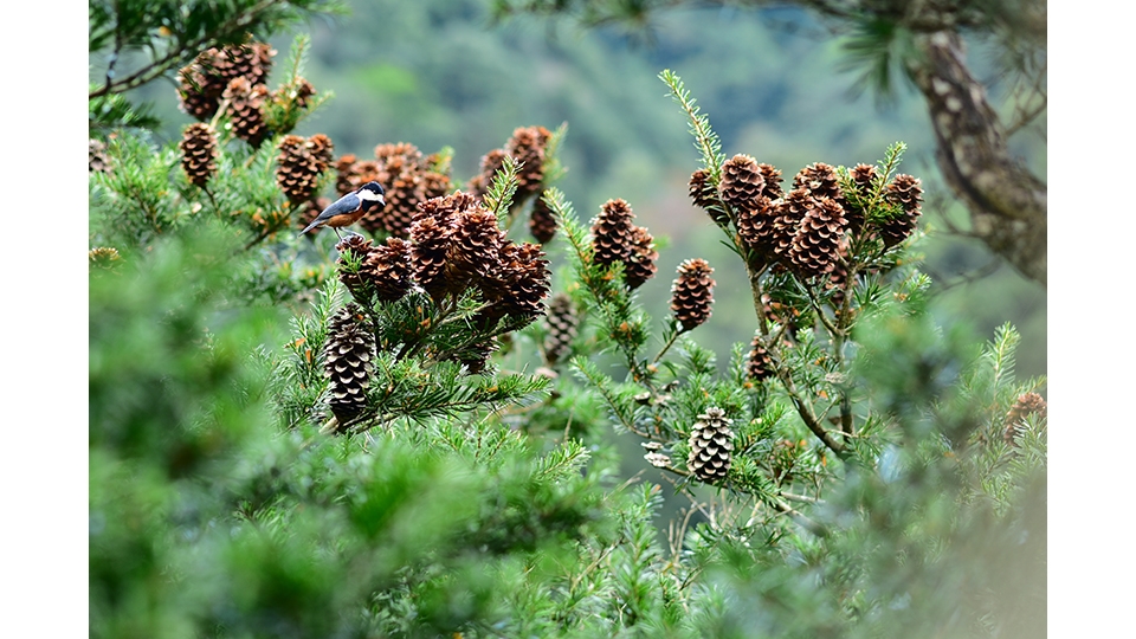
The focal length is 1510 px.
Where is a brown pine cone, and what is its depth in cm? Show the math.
Pixel: (348, 363)
Opposite edges: (343, 431), (352, 303)
Size in pixels = √((352 - 343)² + (431 - 303)²) = 128 px
Physical size ≈ 14.1 cm
Distance from the camera = focal length × physical size / size in pixels = 1510 × 14.1 / 128 = 166.3 cm
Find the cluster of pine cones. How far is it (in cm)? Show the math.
Pixel: (439, 271)
Opposite edges: (326, 352), (539, 245)
Size in pixels = √((539 - 326)² + (352 - 245)²) = 238 px
Physical size ≈ 26.6 cm
Distance from the camera = focal length × physical size / size in pixels = 1510 × 26.6 / 238 = 168.8 cm
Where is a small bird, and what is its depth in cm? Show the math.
Pixel: (349, 208)
Opposite edges: (301, 234), (382, 191)
Size in pixels = √((382 - 301)² + (234 - 191)²) = 92 px
Physical size ≈ 12.1 cm
Distance from the camera = focal length × physical size / size in pixels = 1510 × 12.1 / 92 = 198.6 cm
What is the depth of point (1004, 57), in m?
2.064
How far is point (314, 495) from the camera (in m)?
1.389
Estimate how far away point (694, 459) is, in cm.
184.2
